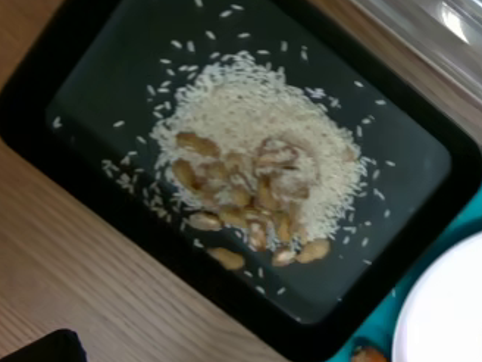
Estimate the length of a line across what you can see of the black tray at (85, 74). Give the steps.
Actual size ≈ 27.4 cm
Edge pixels: (67, 0), (409, 264)
Size in the image = √((409 − 67)² + (264 − 0)²) = 432 px
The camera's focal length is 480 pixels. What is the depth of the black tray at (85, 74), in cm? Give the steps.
Distance = focal length × actual size / size in the image = 480 × 27.4 / 432 = 30.4 cm
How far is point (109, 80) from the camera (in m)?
0.33
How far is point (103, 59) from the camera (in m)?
0.32
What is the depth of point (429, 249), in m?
0.34
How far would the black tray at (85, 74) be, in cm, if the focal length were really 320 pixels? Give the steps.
Distance = focal length × actual size / size in the image = 320 × 27.4 / 432 = 20.3 cm
